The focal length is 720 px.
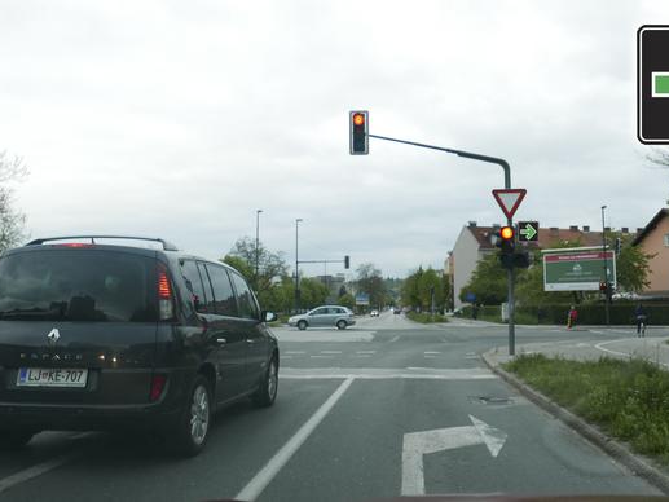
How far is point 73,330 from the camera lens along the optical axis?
5.92 metres

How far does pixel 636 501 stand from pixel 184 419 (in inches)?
173

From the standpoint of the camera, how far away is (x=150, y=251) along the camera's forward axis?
6.32m

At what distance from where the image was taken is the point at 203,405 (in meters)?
6.69

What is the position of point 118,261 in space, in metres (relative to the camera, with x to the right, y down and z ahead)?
(-1.85, 0.09, 6.21)

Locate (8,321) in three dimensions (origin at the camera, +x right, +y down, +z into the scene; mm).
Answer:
(-2721, 589, 6078)

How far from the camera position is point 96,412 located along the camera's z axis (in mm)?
5738

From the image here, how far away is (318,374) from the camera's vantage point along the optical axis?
47.2ft

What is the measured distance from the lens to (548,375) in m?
11.7

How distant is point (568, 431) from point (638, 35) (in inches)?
192

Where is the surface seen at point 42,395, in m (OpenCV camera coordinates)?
(-2.34, 1.16, 5.82)

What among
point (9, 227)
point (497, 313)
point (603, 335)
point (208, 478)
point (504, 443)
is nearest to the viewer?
point (208, 478)

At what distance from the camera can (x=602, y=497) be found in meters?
2.47

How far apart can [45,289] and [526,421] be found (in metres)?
5.51

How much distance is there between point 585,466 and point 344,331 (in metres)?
35.0

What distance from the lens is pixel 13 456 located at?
6.42m

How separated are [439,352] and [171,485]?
17105mm

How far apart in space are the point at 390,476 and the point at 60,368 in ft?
9.13

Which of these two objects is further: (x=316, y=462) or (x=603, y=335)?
(x=603, y=335)

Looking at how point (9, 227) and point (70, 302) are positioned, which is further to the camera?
point (9, 227)

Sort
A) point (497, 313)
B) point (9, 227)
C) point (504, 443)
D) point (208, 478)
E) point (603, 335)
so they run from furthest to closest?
point (497, 313) → point (9, 227) → point (603, 335) → point (504, 443) → point (208, 478)

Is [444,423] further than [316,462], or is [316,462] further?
[444,423]

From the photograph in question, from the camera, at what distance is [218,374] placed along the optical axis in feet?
23.0
